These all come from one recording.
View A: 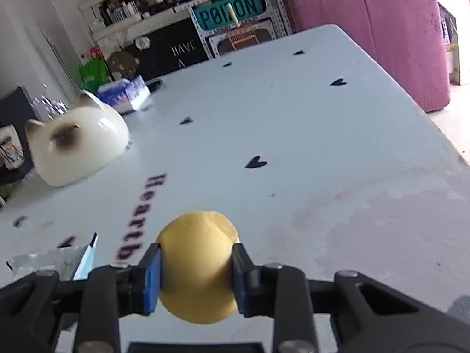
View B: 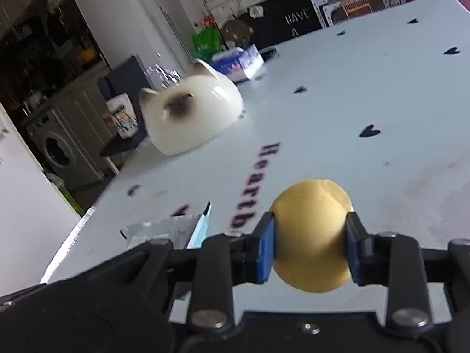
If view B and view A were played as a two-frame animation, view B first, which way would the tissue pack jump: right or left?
Left

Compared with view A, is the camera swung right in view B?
No

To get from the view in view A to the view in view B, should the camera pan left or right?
Left

